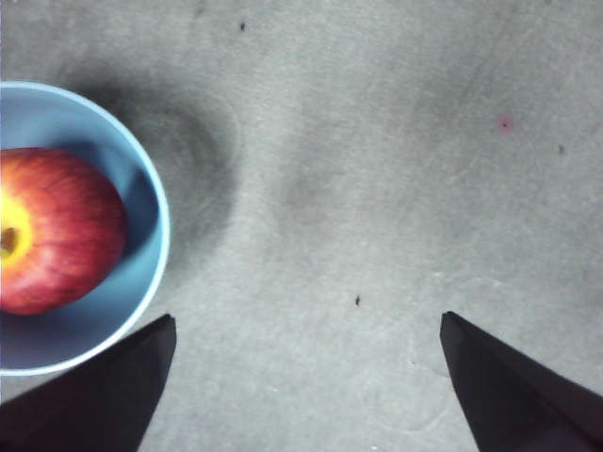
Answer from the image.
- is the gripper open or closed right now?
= it's open
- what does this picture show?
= a red apple-like fruit with a yellow patch sits in a light blue bowl on a grey, speckled surface, with two dark gripper fingers at the bottom edge.
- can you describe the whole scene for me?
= a light blue round bowl is partly cut off at the left edge, with a shiny red and yellow fruit that looks like an apple inside it. the rest of the view is mostly a bare grey surface with small dark specks and a faint reddish spot towards the upper right. two dark, blurry gripper fingers poke in from the bottom.
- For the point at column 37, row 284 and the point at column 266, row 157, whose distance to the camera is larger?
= point at column 266, row 157
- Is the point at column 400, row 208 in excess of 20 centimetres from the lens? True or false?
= true
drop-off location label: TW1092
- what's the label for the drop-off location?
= TW1092
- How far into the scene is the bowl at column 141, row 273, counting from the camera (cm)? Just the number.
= 21.1
